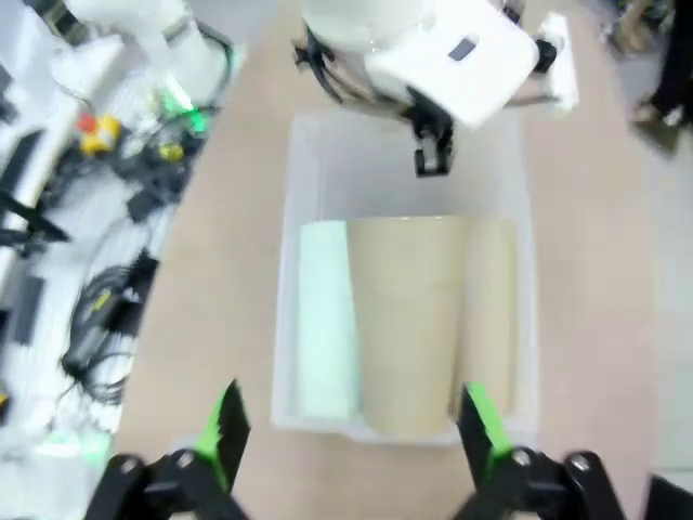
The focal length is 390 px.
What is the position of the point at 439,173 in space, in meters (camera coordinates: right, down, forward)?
(0.071, -0.079, 0.307)

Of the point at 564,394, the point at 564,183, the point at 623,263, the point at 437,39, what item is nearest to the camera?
the point at 437,39

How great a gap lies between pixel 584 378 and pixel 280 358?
0.309m

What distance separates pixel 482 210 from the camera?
1.342 ft

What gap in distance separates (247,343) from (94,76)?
894mm

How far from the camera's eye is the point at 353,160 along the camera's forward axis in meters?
0.453

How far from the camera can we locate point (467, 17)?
175 millimetres

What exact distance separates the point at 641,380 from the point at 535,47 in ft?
1.142

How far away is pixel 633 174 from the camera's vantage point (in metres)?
0.398

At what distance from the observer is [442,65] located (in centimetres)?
17.9

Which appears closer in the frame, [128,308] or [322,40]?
[322,40]

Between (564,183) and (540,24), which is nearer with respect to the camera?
(564,183)

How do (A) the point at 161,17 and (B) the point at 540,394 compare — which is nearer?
(B) the point at 540,394

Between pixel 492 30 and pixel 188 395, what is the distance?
1.380 feet

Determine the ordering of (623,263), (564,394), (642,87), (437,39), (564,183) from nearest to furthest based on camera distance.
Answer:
(437,39) → (564,394) → (623,263) → (564,183) → (642,87)

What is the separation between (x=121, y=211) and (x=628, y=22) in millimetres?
2288

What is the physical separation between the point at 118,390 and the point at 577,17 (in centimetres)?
99.4

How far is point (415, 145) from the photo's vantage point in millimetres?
448

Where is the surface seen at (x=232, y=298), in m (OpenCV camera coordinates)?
(-0.130, 0.030, 0.417)

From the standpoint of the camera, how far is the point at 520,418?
32.5 cm

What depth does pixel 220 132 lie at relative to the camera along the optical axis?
0.504 metres

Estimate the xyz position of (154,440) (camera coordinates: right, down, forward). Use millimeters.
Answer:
(-218, 188, 371)

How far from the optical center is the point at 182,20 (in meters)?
0.550
